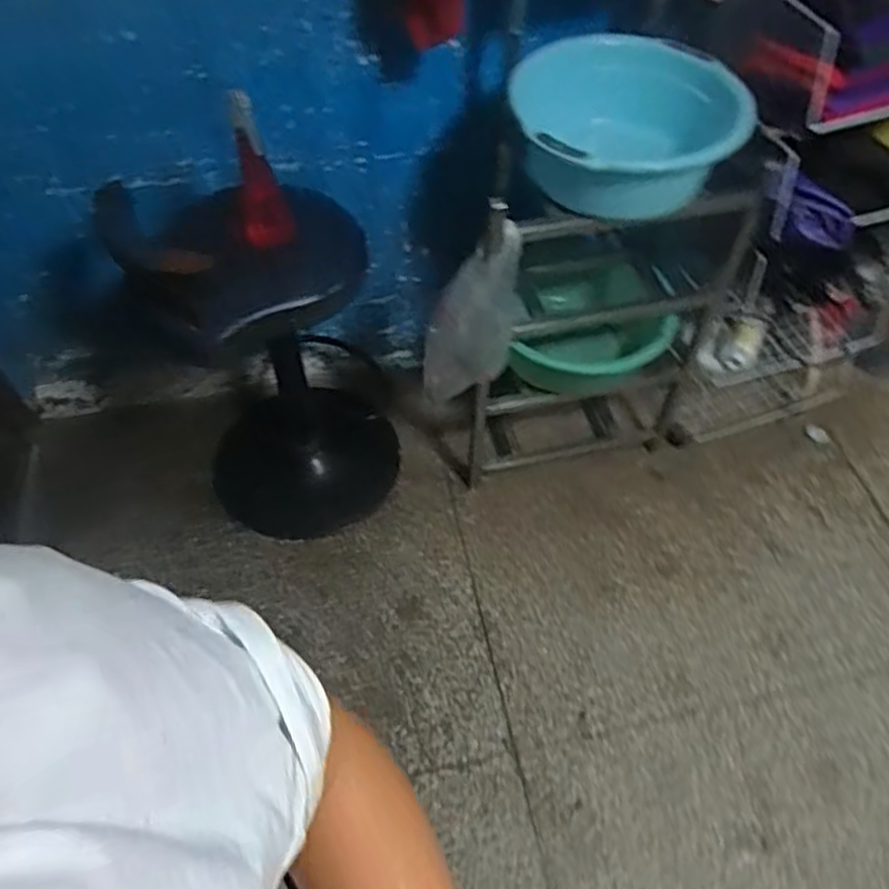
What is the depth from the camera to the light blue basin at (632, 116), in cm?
109.9
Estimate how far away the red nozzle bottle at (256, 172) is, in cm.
119.0
